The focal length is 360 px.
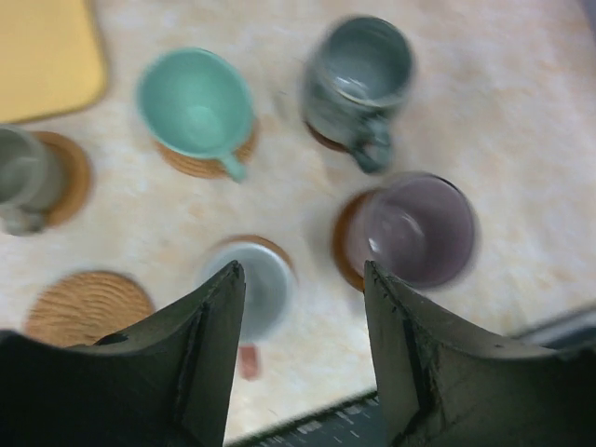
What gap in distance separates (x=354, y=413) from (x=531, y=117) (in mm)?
376

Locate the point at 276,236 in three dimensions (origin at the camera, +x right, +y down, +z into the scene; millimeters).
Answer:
(-26, 11, 351)

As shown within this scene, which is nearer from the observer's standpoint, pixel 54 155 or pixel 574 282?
pixel 54 155

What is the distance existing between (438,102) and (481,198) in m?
0.12

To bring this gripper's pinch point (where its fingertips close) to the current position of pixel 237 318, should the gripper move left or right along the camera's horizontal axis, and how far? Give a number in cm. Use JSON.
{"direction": "left", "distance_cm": 2.5}

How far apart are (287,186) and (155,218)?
127mm

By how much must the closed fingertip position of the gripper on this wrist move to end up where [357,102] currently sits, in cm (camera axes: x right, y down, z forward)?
(4.2, -11.4, 13.6)

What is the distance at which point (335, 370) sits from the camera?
33.8 cm

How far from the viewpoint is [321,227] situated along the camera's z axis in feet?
1.18

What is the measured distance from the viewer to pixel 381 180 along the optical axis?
375 mm

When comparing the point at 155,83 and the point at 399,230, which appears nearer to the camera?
the point at 155,83

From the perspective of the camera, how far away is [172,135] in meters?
0.32

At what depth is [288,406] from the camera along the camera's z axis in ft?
1.07

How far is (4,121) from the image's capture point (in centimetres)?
33.0

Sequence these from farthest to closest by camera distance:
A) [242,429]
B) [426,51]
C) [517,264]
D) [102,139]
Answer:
[426,51]
[517,264]
[102,139]
[242,429]

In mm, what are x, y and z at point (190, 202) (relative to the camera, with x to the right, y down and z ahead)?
(-106, -20, 344)

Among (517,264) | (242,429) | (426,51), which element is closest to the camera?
(242,429)

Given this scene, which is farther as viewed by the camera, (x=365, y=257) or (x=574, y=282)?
(x=574, y=282)

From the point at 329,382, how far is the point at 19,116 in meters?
0.38

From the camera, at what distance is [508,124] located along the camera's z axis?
0.41 meters

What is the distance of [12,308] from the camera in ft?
1.01

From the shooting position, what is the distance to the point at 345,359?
341 millimetres

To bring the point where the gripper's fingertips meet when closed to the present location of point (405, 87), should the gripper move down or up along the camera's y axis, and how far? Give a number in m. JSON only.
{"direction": "up", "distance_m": 0.129}

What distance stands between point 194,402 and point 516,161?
1.405 feet

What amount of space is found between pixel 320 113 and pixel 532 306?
0.30m

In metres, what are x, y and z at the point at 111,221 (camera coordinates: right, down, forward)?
(-0.176, -0.003, 0.331)

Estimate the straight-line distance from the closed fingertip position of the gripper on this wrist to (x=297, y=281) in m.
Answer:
0.20
